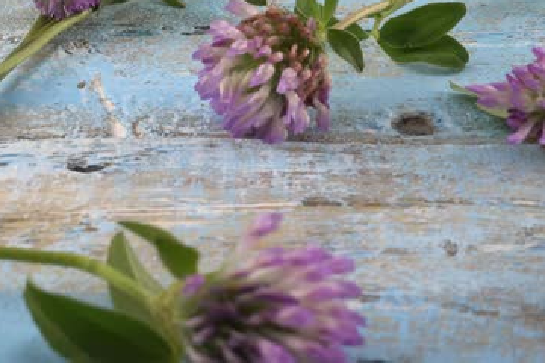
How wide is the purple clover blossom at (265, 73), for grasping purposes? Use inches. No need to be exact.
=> 1 in
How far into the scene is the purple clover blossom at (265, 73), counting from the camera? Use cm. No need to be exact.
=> 30 cm
